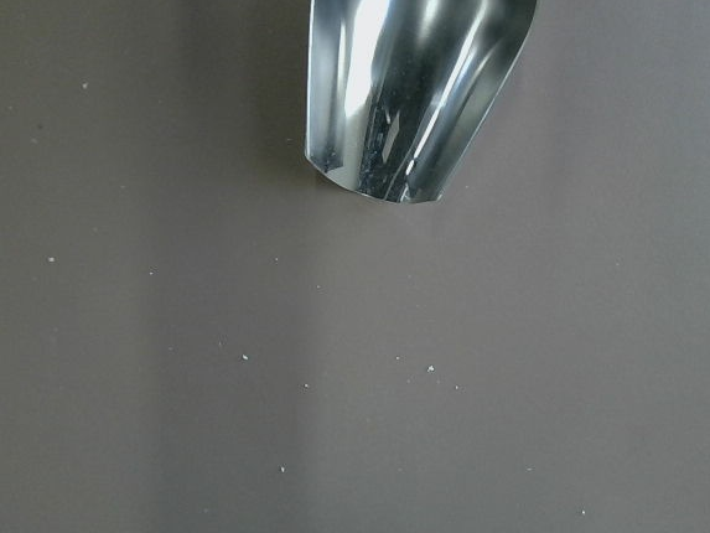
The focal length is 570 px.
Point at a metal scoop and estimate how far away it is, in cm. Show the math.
Location: (423, 19)
Edge pixels: (309, 63), (508, 72)
Span in pixels = sqrt((508 - 309)^2 + (72 - 63)^2) = 199 px
Real span ≈ 9.1 cm
Depth = focal length * real span / span in pixels = 570 * 9.1 / 199 = 26.1 cm
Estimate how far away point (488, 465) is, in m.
0.32
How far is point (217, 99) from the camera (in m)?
0.30
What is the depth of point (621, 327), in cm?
30.7
